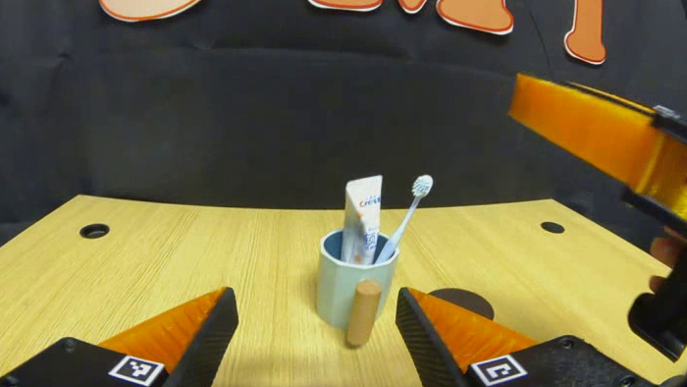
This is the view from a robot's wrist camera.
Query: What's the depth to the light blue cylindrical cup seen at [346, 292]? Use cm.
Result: Looking through the camera, the light blue cylindrical cup seen at [346, 292] is about 30 centimetres away.
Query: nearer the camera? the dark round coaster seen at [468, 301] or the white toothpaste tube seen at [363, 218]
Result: Out of the dark round coaster seen at [468, 301] and the white toothpaste tube seen at [363, 218], closest to the camera is the white toothpaste tube.
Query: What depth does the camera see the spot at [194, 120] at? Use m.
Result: From the viewpoint of this photo, the spot at [194, 120] is 0.50 metres away.
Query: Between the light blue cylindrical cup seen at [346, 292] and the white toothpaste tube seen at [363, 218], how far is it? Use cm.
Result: The 3D distance between the white toothpaste tube seen at [363, 218] and the light blue cylindrical cup seen at [346, 292] comes to 9 centimetres.
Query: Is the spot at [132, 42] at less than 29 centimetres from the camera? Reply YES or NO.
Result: NO.
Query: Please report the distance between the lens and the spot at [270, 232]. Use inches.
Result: The spot at [270, 232] has a depth from the camera of 20 inches.
